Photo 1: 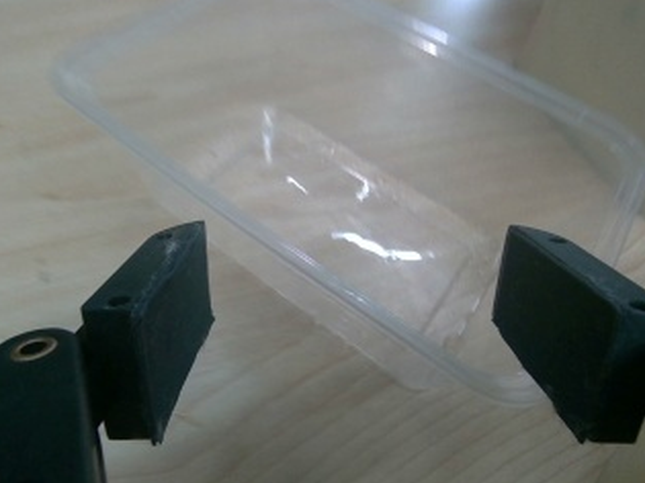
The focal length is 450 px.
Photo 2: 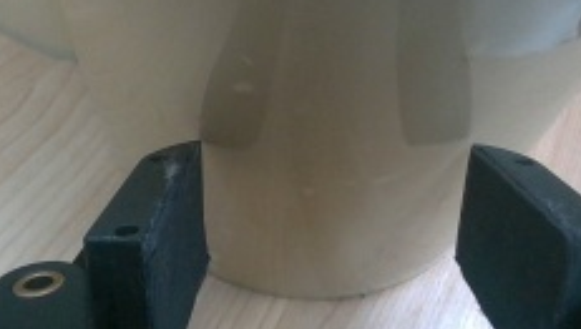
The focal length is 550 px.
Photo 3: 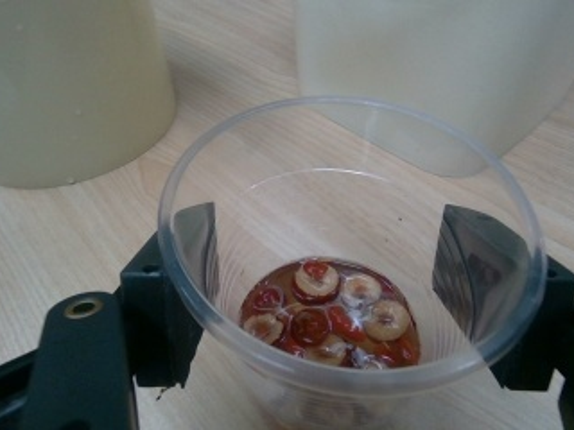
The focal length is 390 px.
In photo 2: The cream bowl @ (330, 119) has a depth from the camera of 10 centimetres.
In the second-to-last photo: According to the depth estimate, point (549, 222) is 8 centimetres from the camera.
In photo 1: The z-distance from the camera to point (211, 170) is 20 centimetres.
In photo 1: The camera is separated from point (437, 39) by 28 centimetres.
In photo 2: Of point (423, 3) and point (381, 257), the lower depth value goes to point (423, 3).
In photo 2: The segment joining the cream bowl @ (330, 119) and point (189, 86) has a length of 3 centimetres.
